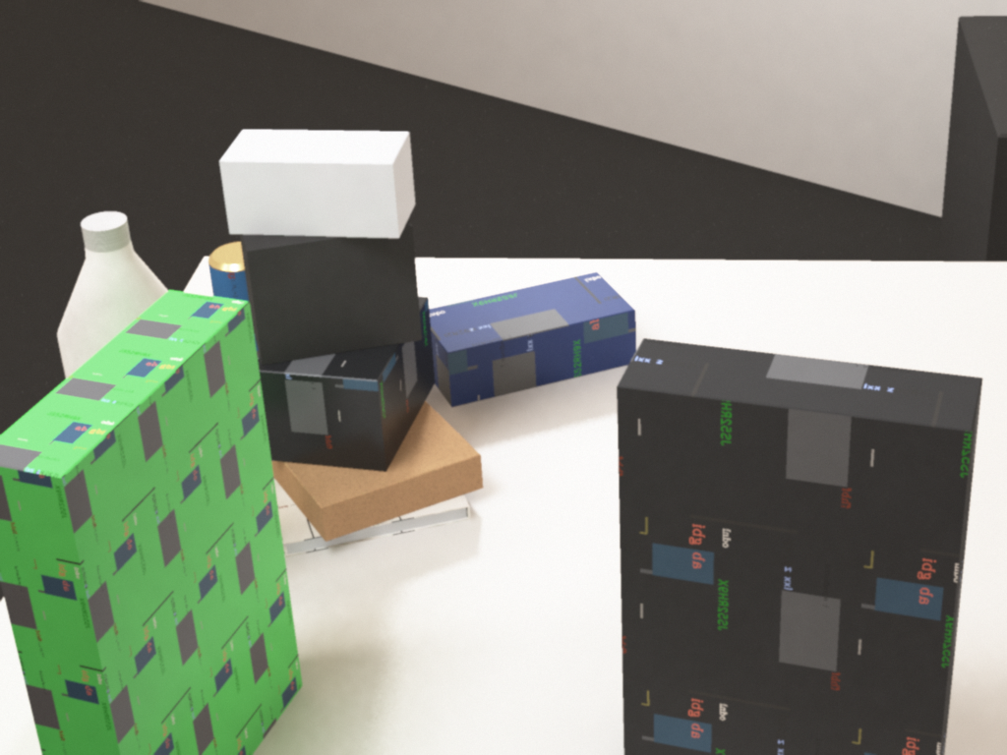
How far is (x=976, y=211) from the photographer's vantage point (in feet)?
8.163

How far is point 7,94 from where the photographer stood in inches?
179.26

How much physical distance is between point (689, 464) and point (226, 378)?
0.283 meters

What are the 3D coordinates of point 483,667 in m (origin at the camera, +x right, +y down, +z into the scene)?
(-0.014, 0.203, 1.223)

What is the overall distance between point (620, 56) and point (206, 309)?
3.101m

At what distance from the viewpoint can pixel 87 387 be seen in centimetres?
98.0

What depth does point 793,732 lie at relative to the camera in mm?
1063

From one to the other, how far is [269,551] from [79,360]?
7.20 inches

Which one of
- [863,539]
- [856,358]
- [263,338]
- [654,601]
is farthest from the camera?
[856,358]

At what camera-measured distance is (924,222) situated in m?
3.622

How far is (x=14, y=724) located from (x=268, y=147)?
45.4cm

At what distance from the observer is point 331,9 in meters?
4.642

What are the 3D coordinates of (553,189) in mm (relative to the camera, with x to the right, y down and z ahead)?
(110, -416, 3861)

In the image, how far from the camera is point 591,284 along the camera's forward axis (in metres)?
1.600

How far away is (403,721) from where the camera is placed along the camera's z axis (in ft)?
3.865

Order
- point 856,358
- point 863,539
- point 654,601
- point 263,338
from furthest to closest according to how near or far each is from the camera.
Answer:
point 856,358, point 263,338, point 654,601, point 863,539

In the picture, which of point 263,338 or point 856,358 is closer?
point 263,338

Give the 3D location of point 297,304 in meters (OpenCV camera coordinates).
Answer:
(-0.157, -0.056, 1.331)

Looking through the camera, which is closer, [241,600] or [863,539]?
[863,539]

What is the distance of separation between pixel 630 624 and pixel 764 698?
0.301ft

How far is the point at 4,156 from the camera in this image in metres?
4.185

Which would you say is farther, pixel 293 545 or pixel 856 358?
pixel 856 358

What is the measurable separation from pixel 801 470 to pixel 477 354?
0.582 m
